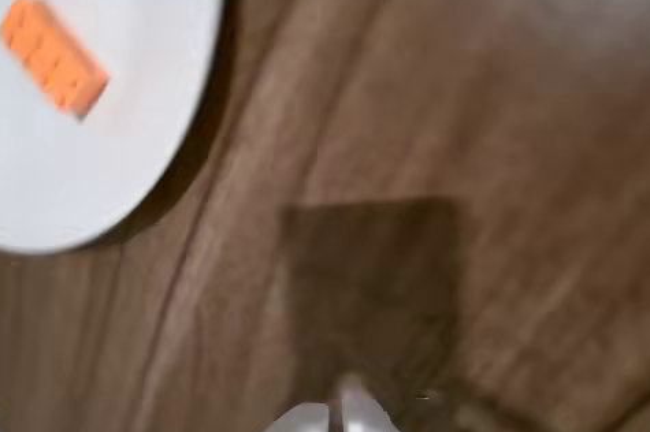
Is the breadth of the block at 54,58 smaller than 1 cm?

no

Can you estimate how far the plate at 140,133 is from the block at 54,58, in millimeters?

41 mm

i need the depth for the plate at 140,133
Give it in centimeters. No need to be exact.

16 cm

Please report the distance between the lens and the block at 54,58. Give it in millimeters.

163 mm

